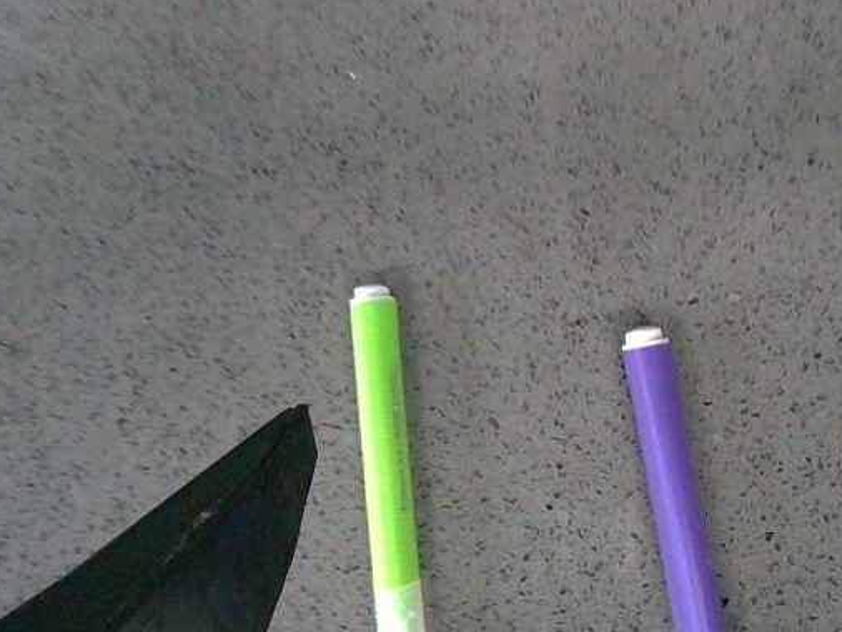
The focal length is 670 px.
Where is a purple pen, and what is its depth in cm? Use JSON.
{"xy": [648, 351], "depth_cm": 21.0}
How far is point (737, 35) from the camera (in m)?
0.234
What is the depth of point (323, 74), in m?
0.250
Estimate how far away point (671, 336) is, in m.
0.221
